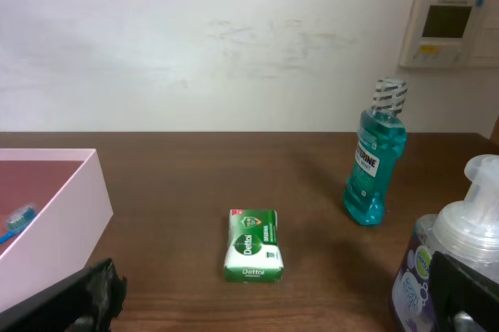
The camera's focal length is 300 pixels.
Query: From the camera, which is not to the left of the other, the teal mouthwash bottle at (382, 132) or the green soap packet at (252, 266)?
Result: the teal mouthwash bottle
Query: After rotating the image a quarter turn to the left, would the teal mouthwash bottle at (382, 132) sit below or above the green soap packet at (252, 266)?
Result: above
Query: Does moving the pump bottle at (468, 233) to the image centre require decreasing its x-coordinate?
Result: yes
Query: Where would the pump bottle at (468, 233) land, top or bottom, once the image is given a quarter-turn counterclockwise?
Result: top
